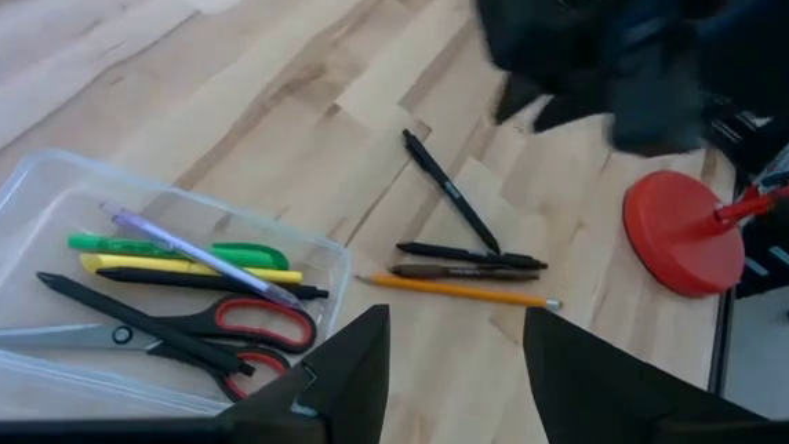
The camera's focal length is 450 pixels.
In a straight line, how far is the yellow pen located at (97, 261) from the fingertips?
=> 27.6 centimetres
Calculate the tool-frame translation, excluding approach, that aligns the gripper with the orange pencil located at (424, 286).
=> left: 0.6 centimetres and down: 10.0 centimetres
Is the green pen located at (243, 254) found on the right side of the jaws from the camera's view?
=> no
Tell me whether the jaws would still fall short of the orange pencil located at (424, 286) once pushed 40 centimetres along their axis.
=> no
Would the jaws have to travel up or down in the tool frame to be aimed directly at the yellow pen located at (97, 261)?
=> down
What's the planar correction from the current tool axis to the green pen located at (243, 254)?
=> left: 13.4 centimetres and down: 5.8 centimetres
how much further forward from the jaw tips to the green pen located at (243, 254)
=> 19.8 centimetres
